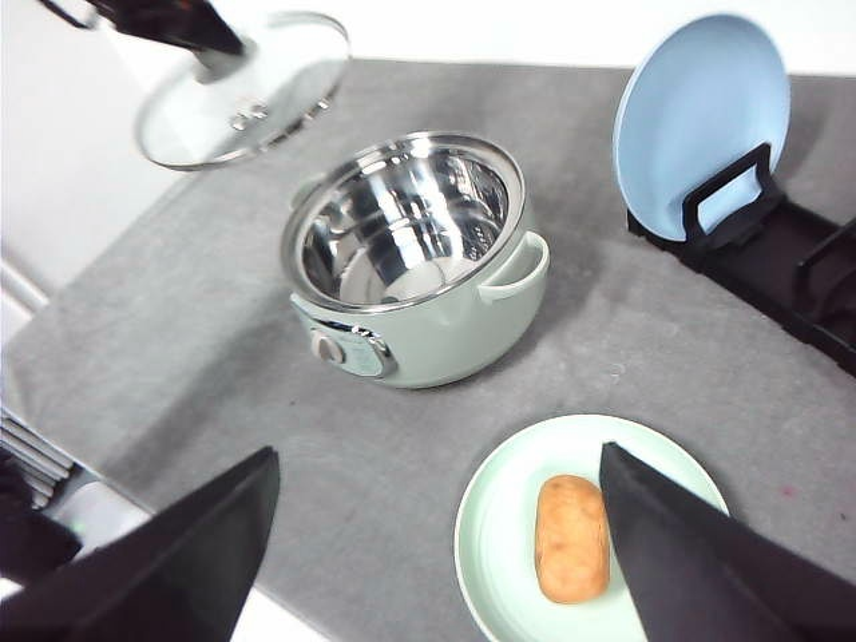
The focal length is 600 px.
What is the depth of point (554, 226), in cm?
68.9
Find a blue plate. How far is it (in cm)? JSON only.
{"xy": [696, 109], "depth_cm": 57.4}
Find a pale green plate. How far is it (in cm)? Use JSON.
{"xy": [502, 514], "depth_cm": 48.8}
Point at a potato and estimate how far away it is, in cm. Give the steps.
Location: (571, 539)
Edges: (572, 475), (572, 603)
Size in the image = 603 − 475 = 128 px
Actual size ≈ 8.7 cm
Depth = focal length × actual size ÷ size in the image = 600 × 8.7 ÷ 128 = 40.8 cm
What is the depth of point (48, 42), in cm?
134.5
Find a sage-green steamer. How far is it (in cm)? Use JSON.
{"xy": [442, 323], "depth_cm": 50.3}
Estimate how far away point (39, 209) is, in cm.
143.2
